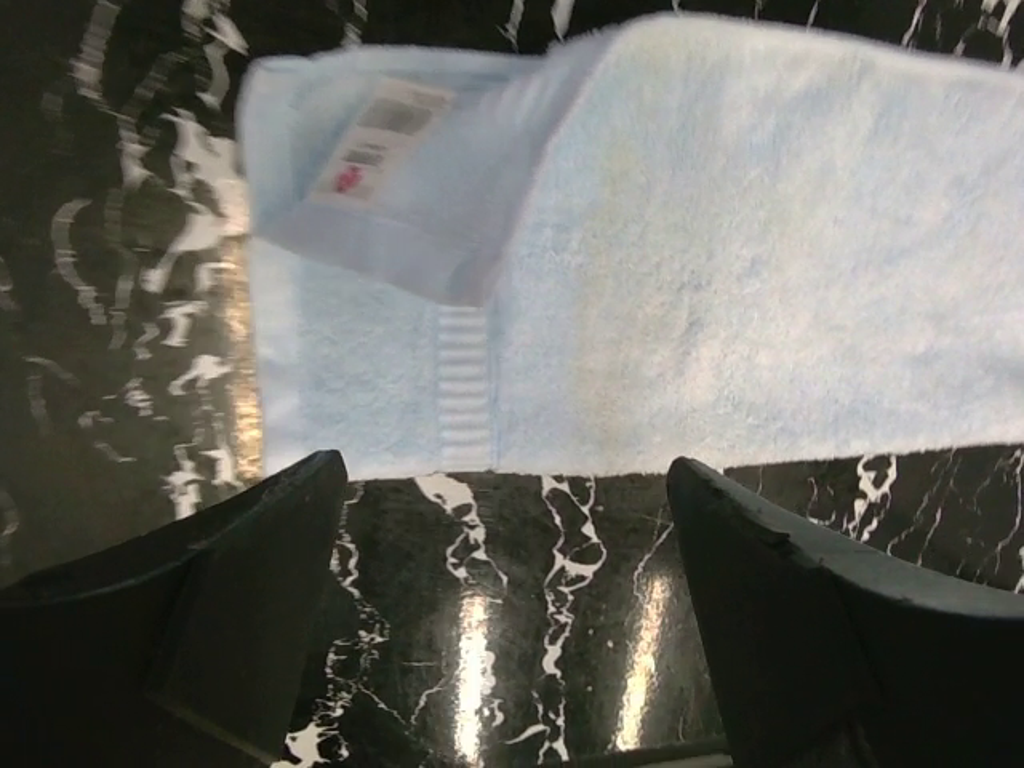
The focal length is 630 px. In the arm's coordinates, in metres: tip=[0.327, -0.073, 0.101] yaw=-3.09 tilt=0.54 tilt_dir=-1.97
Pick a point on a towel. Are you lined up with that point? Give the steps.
Towel: pixel (720, 240)
Spot straight below the gripper: (448, 351)
Error right in the image ≈ 0.108 m
Error up in the image ≈ 0.036 m
Image right, in the arm's axes = (cos(yaw), sin(yaw)) = (cos(-3.09), sin(-3.09)) = (-0.999, -0.052)
Image up, in the arm's axes = (-sin(yaw), cos(yaw)) = (0.052, -0.999)
Move = error right × image right + error up × image up = 0.108 × (-0.999, -0.052) + 0.036 × (0.052, -0.999) = (-0.106, -0.042) m
Target = tip + move = (0.327, -0.073) + (-0.106, -0.042) = (0.221, -0.115) m
Length of the move = √((-0.106)² + (-0.042)²) = 0.114 m
Lined up (within 0.02 m)? 0.114 ≥ 0.02, so no
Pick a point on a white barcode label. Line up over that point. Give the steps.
White barcode label: pixel (400, 112)
Spot straight below the gripper: (448, 351)
Error right in the image ≈ -0.013 m
Error up in the image ≈ 0.081 m
Image right, in the arm's axes = (cos(yaw), sin(yaw)) = (cos(-3.09), sin(-3.09)) = (-0.999, -0.052)
Image up, in the arm's axes = (-sin(yaw), cos(yaw)) = (0.052, -0.999)
Move = error right × image right + error up × image up = -0.013 × (-0.999, -0.052) + 0.081 × (0.052, -0.999) = (0.017, -0.080) m
Target = tip + move = (0.327, -0.073) + (0.017, -0.080) = (0.344, -0.153) m
Length of the move = √(0.017² + (-0.080)²) = 0.082 m
Lined up before moving (within 0.02 m)? 0.082 ≥ 0.02, so no
